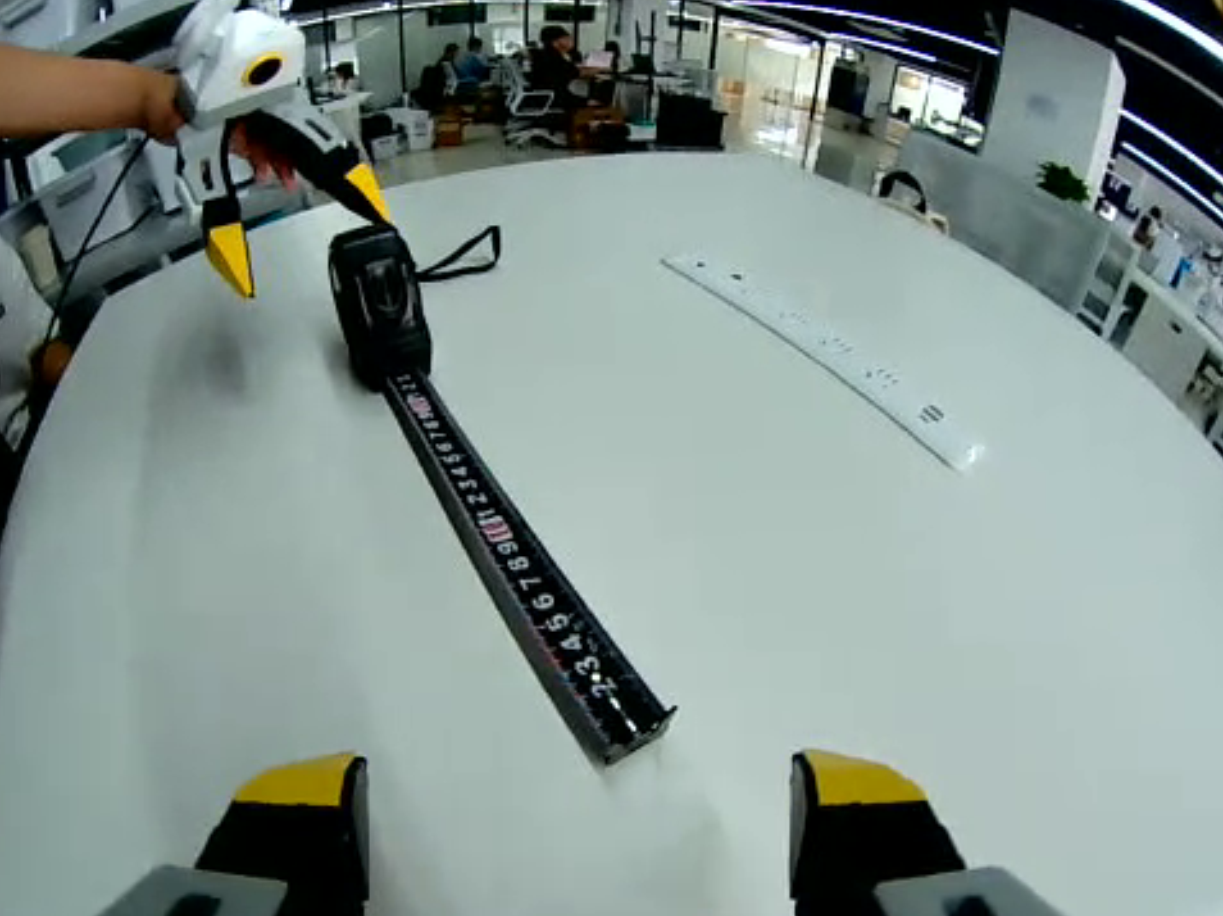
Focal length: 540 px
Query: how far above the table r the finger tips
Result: Around 4.4 cm.
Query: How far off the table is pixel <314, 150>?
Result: Around 13.1 cm.
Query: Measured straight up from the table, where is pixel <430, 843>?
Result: Around 0.0 cm.
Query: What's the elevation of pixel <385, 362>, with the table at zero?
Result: Around 1.9 cm.
